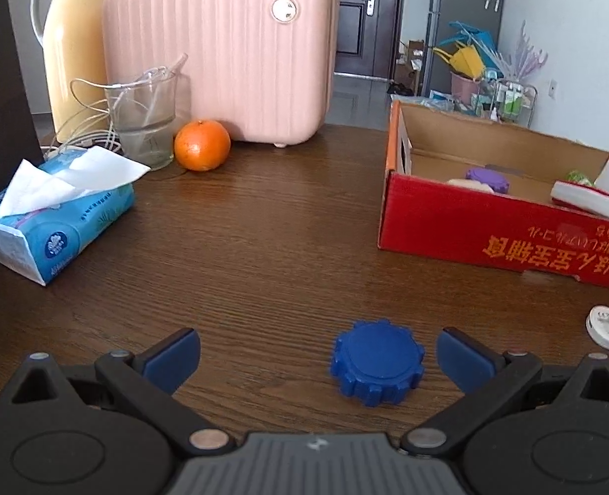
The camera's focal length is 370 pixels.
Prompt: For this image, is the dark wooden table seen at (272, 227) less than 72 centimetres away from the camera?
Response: yes

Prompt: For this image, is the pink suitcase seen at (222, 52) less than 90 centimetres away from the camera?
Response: yes

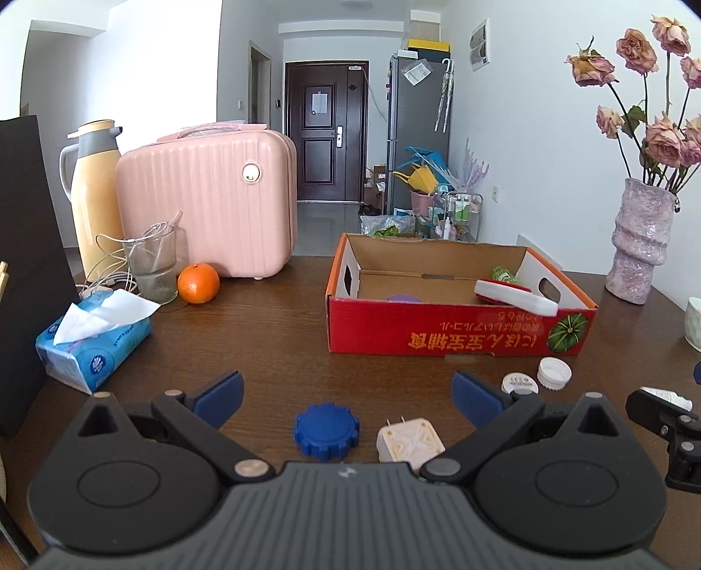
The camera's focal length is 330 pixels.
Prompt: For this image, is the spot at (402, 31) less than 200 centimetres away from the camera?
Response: no

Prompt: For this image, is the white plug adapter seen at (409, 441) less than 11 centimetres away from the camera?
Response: no

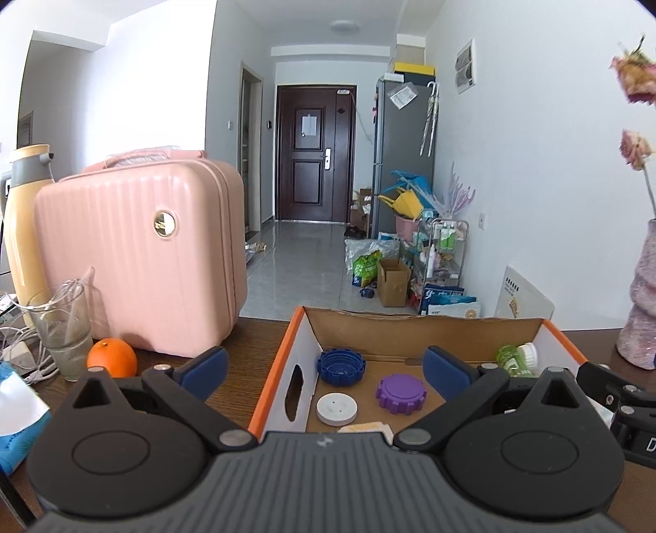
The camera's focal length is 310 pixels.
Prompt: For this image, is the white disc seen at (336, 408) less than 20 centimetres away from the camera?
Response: no

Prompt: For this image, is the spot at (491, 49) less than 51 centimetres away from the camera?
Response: no

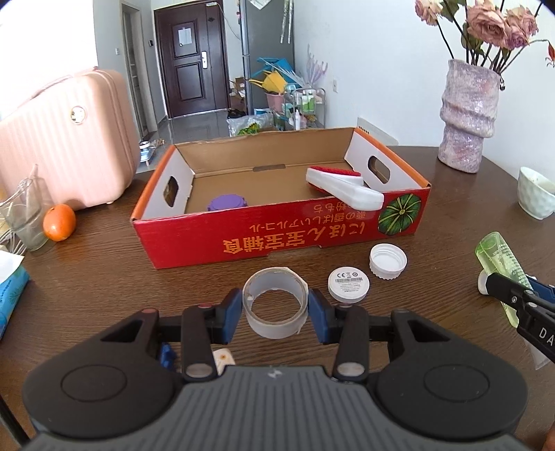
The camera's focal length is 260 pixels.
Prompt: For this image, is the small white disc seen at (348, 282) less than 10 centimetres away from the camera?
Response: no

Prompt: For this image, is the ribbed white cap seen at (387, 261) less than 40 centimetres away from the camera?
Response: yes

